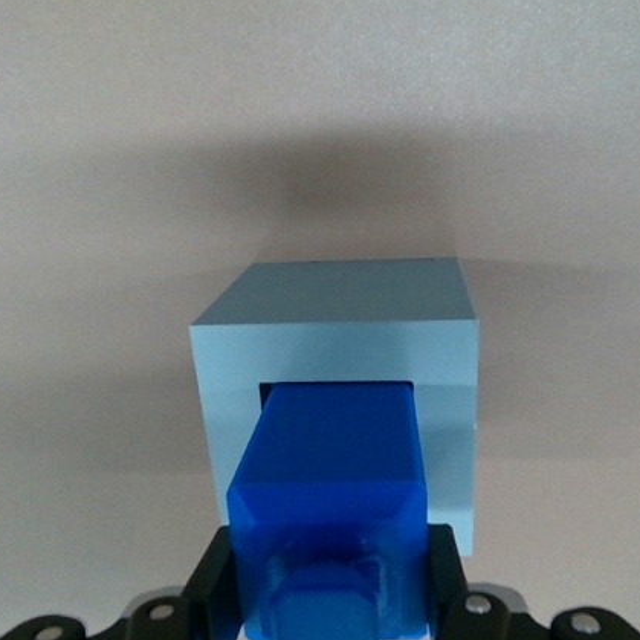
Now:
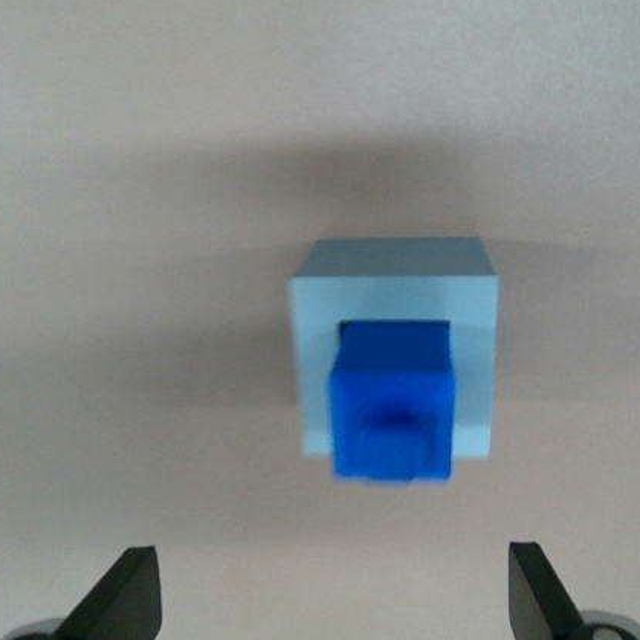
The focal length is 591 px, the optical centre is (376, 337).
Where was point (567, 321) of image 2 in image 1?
[572, 360]
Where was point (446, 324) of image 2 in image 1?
[409, 385]
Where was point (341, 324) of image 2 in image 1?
[262, 387]
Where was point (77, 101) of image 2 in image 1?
out of view
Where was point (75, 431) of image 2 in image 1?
out of view
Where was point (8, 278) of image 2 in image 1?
out of view
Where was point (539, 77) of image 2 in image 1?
[531, 46]
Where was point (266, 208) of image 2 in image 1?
[183, 225]
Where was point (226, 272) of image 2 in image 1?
[138, 306]
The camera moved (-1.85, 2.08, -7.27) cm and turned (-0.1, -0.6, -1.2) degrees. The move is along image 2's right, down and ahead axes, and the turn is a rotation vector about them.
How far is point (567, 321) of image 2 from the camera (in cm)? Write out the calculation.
Match in image 1: (572, 360)
Lens distortion: small
With the camera's turn undone = (572, 360) rotated by (0.1, 0.6, 1.2) degrees = (578, 363)
Parallax in y = 363 − 321 = 42 px
Pixels from centre = 363 − 337 = 26 px
Depth = (focal length × move down − pixels from centre × move ahead) / parallax = (591 × 2.08 − 26 × (-7.27)) / 42 = (1229.28 − (-189.02)) / 42 = 1418.3 / 42 = 33.8 cm
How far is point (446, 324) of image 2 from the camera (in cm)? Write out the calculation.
Match in image 1: (409, 385)
Lens distortion: small
With the camera's turn undone = (409, 385) rotated by (0.1, 0.6, 1.2) degrees = (414, 385)
Parallax in y = 385 − 324 = 61 px
Pixels from centre = 385 − 337 = 48 px
Depth = (focal length × move down − pixels from centre × move ahead) / parallax = (591 × 2.08 − 48 × (-7.27)) / 61 = (1229.28 − (-348.96)) / 61 = 1578.24 / 61 = 25.9 cm
